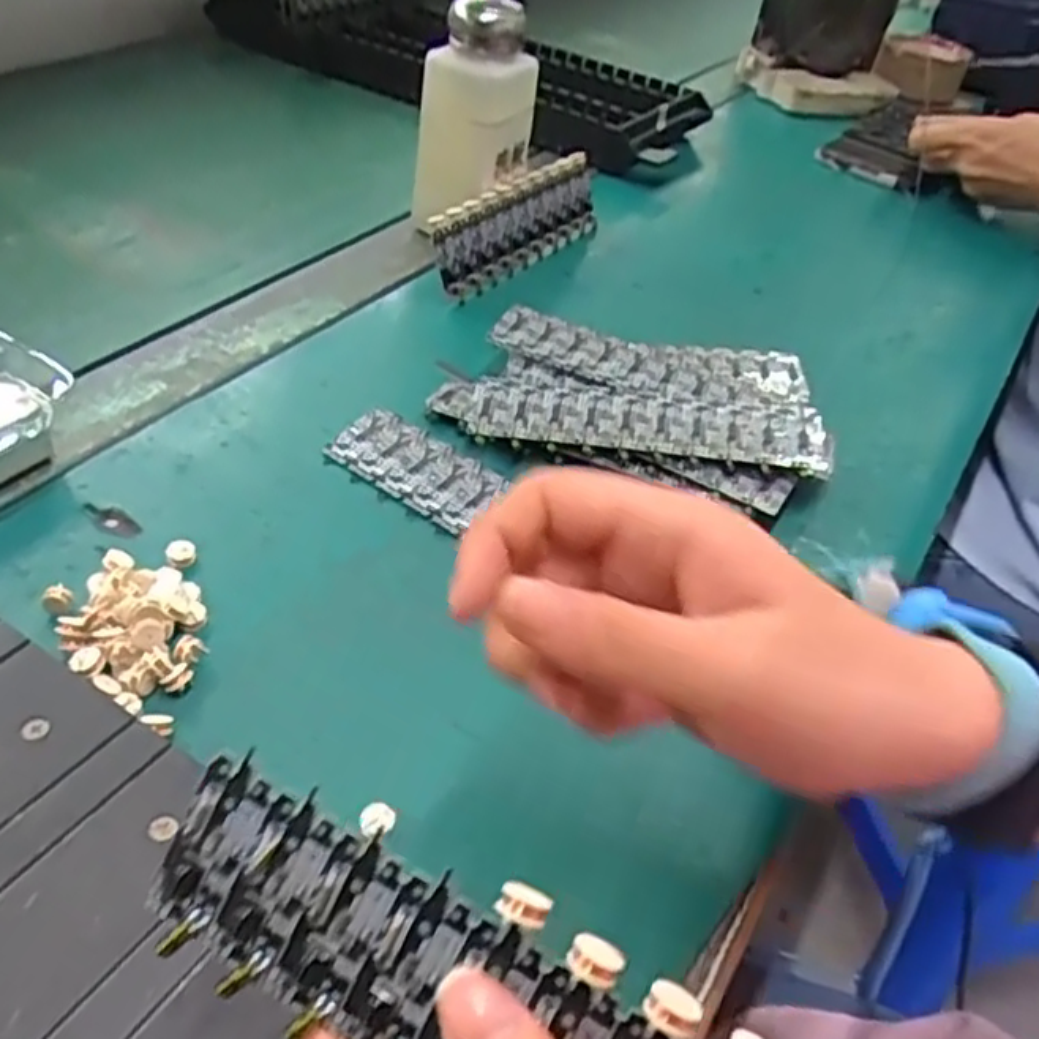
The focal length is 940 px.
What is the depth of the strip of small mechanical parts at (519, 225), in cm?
53.8
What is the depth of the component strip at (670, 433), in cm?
41.9
